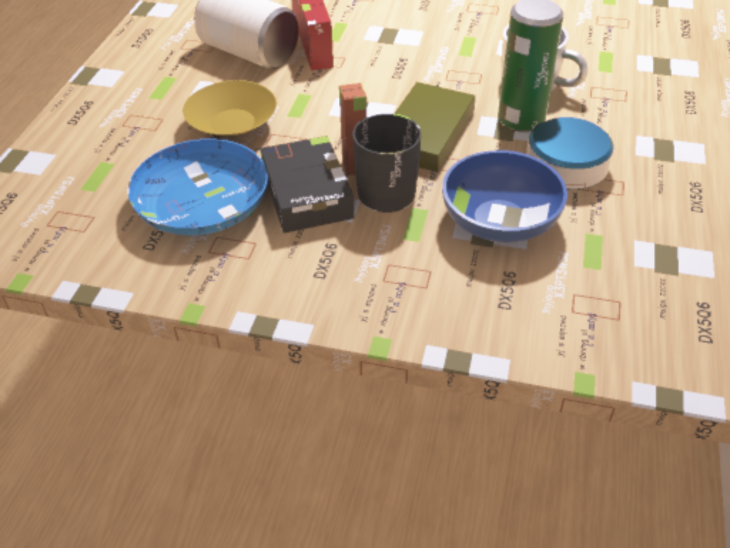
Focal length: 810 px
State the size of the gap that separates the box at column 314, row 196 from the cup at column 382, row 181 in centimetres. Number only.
1.1
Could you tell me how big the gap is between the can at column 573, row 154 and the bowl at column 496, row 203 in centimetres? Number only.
1.2
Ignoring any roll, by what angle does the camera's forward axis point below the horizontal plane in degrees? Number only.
46
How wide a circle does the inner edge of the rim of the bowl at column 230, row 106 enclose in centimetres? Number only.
10.0
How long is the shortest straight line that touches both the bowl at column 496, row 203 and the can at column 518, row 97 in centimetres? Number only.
8.4
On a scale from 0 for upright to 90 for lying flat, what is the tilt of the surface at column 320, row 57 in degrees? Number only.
0
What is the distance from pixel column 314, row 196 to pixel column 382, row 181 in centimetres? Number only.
6.7
